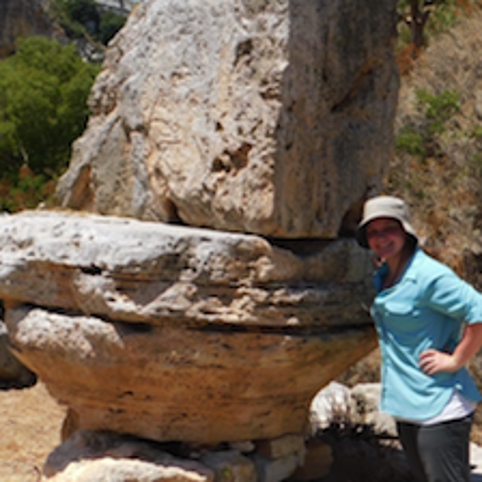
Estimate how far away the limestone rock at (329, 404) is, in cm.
497.3
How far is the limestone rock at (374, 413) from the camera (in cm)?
498.0
